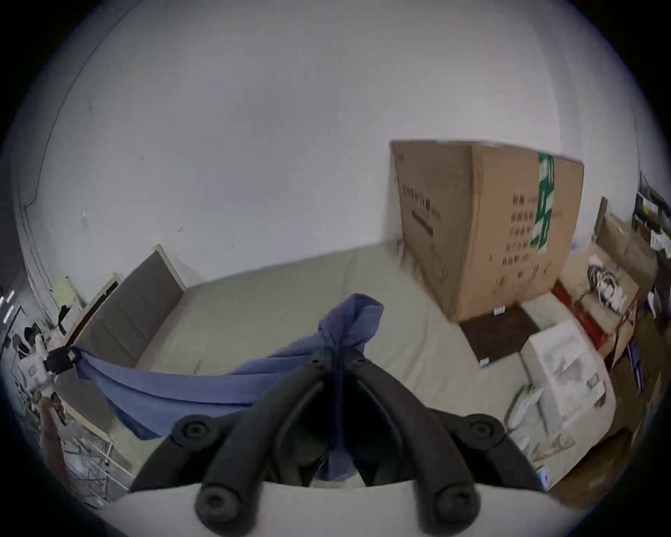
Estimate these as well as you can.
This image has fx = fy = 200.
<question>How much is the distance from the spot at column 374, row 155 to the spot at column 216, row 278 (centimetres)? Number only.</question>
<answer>118.5</answer>
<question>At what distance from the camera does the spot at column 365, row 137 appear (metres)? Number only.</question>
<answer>0.759</answer>
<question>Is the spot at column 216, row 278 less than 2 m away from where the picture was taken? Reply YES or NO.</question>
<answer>YES</answer>
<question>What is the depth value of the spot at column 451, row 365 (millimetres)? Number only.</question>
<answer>433</answer>
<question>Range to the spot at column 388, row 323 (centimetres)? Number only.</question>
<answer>61.3</answer>
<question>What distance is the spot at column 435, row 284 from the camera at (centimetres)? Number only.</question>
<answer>64.7</answer>
